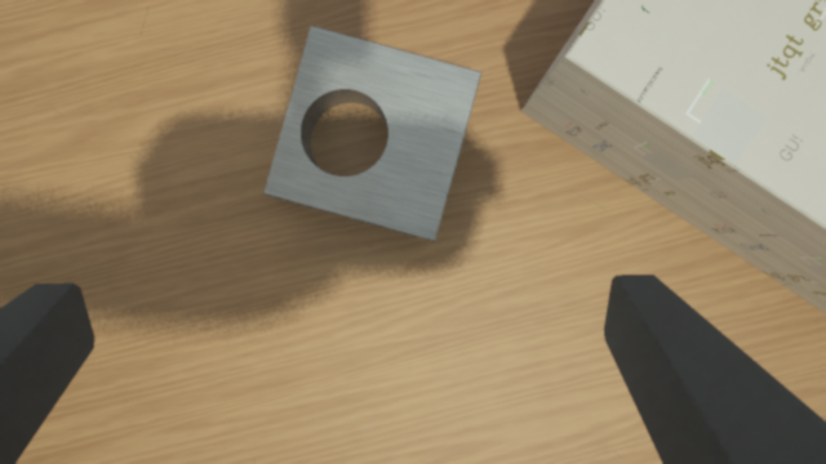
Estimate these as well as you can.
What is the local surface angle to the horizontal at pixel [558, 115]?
~90 deg
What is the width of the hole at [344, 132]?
~3.8 cm
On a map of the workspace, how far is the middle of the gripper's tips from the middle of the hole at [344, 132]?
~6.2 cm
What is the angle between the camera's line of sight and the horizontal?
~89 deg
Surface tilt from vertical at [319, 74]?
~90 deg
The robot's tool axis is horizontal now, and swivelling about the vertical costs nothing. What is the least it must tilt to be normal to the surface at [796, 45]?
~90 deg
